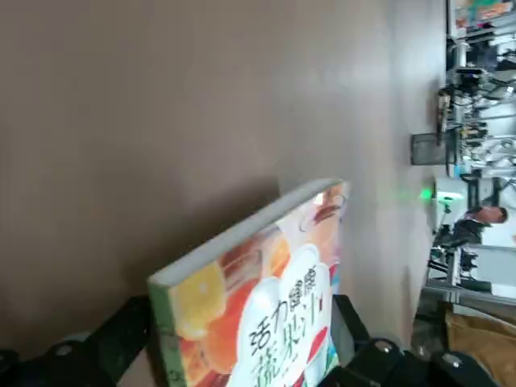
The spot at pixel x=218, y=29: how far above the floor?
0 millimetres
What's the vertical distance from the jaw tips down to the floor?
31 millimetres
